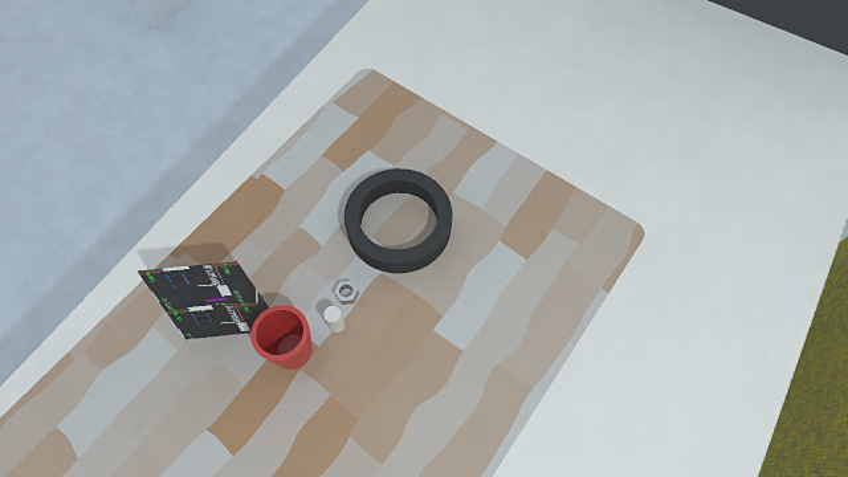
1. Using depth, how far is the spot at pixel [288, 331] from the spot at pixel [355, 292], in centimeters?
7.0 cm
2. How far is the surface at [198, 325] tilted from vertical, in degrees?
11°
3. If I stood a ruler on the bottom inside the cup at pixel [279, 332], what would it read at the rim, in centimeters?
4.9 cm
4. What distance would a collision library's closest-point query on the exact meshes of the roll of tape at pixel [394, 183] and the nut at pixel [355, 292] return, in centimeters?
2.5 cm
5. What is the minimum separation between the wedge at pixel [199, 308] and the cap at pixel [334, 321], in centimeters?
5.4 cm
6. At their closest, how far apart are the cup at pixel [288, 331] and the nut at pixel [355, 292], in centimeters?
4.1 cm
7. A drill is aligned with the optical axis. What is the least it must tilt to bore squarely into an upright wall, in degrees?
63°
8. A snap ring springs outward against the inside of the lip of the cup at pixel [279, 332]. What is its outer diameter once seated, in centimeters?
3.8 cm
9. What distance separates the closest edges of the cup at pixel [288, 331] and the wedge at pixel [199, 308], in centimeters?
1.2 cm
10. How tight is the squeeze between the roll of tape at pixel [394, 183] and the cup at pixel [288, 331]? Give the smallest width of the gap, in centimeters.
8.5 cm
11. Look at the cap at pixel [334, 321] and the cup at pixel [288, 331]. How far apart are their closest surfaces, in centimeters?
1.6 cm
